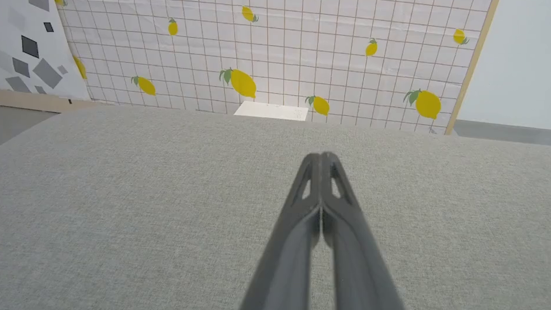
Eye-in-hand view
true distance the spot at (155, 115) to the spot at (195, 227) - 220 mm
farthest of the spot at (197, 57) and the spot at (195, 227) - the spot at (197, 57)
the spot at (155, 115) distance from lens - 408 mm
the spot at (263, 3) distance from viewpoint - 716 mm
3D dist the spot at (287, 157) to the spot at (263, 3) - 553 mm
the spot at (287, 157) depth value - 321 mm
